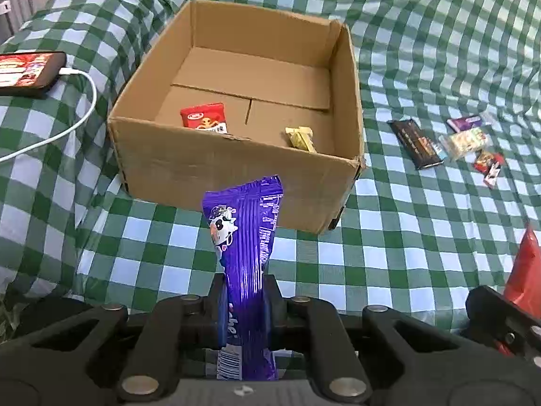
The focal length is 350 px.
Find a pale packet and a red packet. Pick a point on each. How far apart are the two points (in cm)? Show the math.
Pale packet: at (464, 143), depth ≈ 56.1 cm
Red packet: at (205, 117), depth ≈ 50.7 cm
Gap across the image ≈ 46.8 cm
Depth gap = 56.1 - 50.7 = 5.4 cm
Distance = sqrt(gap across the image^2 + depth gap^2) = sqrt(46.8^2 + 5.4^2) = 47.1 cm
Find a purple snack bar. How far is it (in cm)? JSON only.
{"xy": [244, 231], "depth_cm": 15.2}
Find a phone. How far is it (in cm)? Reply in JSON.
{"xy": [7, 74], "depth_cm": 33.5}
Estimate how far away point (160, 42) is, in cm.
47.2
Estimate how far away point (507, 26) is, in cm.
62.0
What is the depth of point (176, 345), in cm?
7.4
